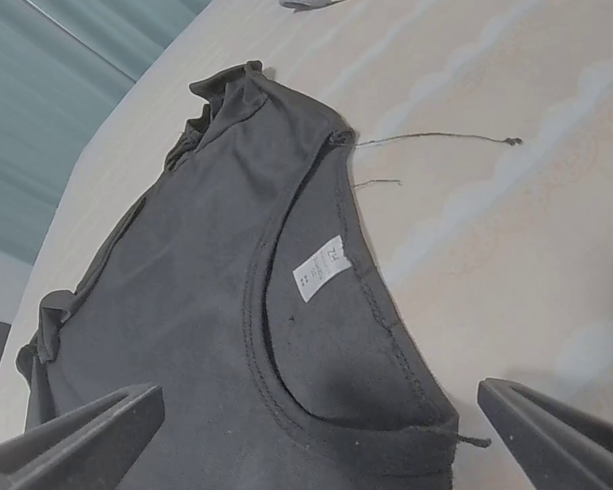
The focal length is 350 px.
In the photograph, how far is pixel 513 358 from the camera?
10.5cm

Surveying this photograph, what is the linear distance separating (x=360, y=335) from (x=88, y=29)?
173.8 cm

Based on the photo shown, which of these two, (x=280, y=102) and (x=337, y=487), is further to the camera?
(x=280, y=102)

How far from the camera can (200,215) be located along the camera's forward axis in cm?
27.7

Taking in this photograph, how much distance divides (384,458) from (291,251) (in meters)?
0.114

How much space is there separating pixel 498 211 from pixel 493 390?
7.4 centimetres

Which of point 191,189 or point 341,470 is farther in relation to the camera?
point 191,189

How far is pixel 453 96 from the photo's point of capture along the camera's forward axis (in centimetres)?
16.6

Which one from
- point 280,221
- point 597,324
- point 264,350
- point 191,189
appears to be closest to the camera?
point 597,324

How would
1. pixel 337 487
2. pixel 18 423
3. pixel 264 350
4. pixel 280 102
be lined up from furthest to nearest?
pixel 18 423 → pixel 280 102 → pixel 264 350 → pixel 337 487

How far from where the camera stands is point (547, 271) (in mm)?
108

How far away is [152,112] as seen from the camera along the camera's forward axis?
2.034 feet

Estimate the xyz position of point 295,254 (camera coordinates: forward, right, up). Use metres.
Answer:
(0.189, -0.006, -0.005)

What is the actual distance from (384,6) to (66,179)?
2.085m

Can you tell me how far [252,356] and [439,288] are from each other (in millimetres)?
97

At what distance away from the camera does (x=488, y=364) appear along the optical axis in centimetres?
10.9

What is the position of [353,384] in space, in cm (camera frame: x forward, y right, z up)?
(13.2, 1.8, -5.5)

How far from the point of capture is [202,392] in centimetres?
18.3

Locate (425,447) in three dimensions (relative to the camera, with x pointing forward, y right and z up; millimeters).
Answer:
(102, 39, -67)

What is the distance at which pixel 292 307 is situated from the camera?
0.172m

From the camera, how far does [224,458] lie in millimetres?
154

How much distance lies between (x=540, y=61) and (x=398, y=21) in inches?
5.02

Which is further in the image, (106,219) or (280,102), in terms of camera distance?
(106,219)
